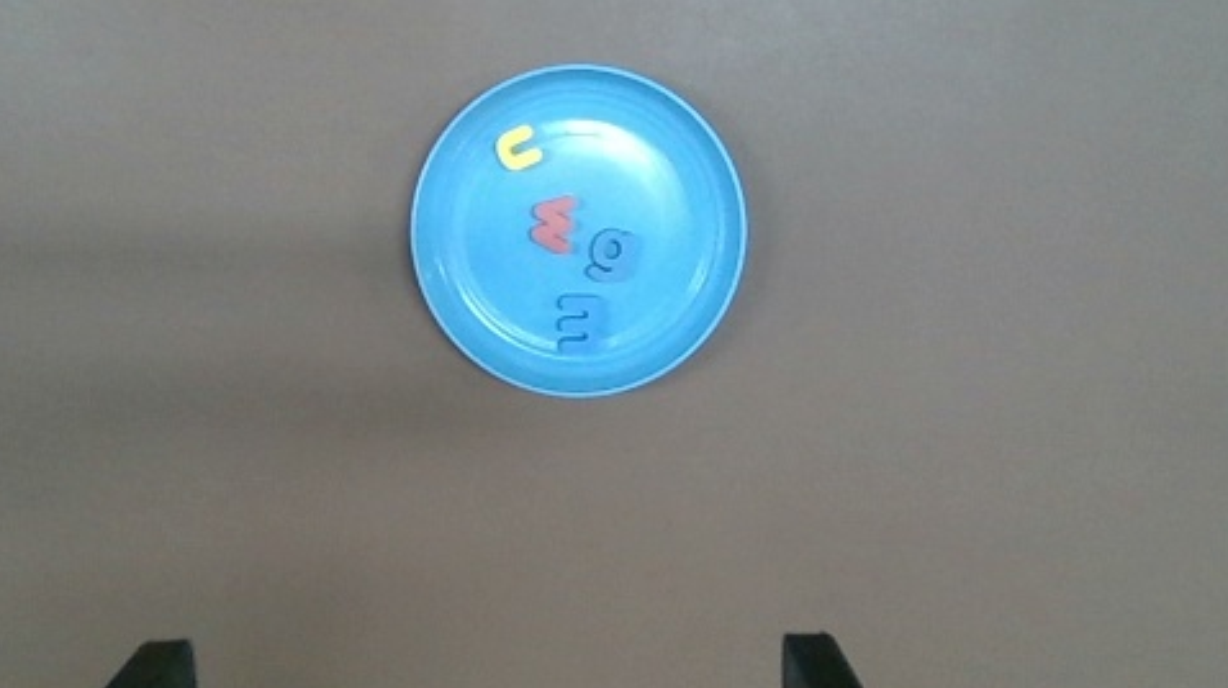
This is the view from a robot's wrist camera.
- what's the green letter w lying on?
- the w is actually red or pinkish rather than green, and it's lying on a plate.
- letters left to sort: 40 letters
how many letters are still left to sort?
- there are 40 letters left to sort.
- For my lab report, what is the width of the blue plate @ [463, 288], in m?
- 0.198 m
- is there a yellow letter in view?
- yes, there is
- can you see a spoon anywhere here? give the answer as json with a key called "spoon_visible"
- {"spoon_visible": false}
